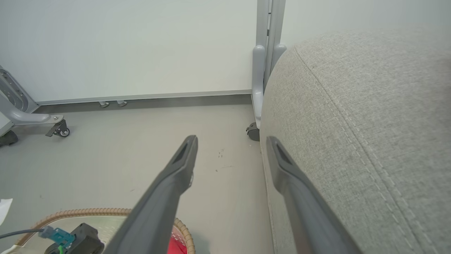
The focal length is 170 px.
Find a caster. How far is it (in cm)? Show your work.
Location: (252, 131)
Opposite edges: (250, 125), (257, 141)
Apparent span = sqrt((257 - 250)^2 + (141 - 125)^2) = 17 px
Real span ≈ 5.8 cm
Distance from the camera = focal length * real span / apparent span = 170 * 5.8 / 17 = 58.0 cm
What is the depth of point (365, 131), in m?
0.14
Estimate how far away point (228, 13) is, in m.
0.50
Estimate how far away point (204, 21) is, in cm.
51.2
